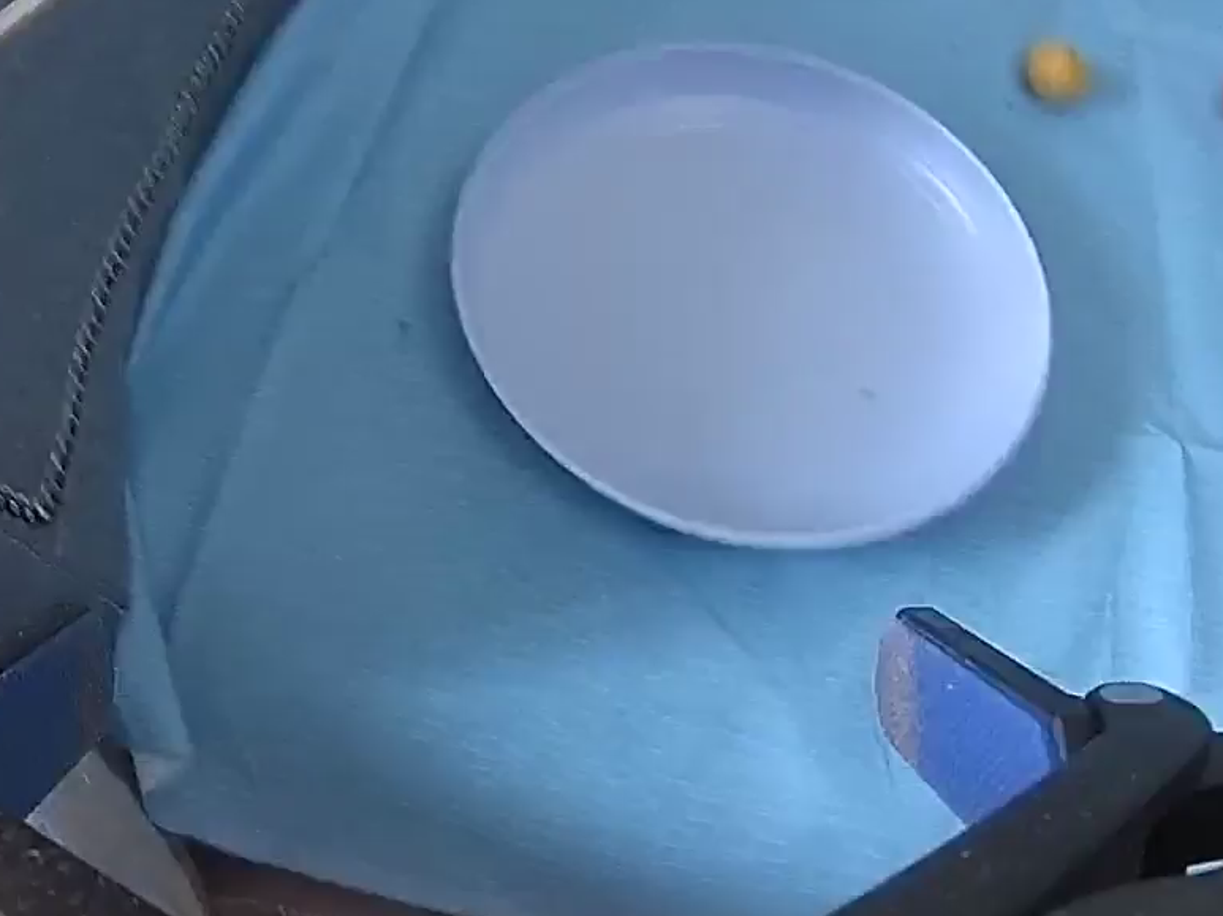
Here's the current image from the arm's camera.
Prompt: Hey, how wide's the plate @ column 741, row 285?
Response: The span of the plate @ column 741, row 285 from edge to edge is 198 mm.

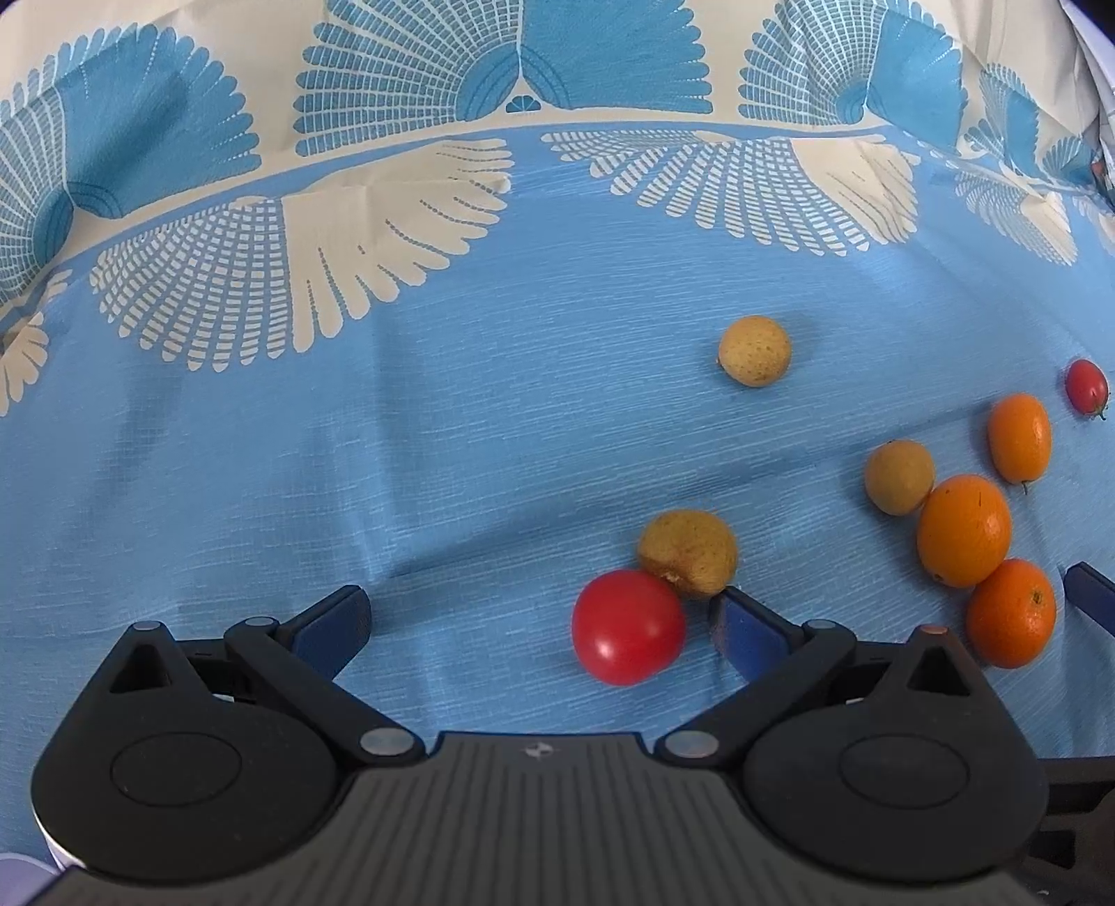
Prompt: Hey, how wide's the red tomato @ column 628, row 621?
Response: The span of the red tomato @ column 628, row 621 from edge to edge is 30 mm.

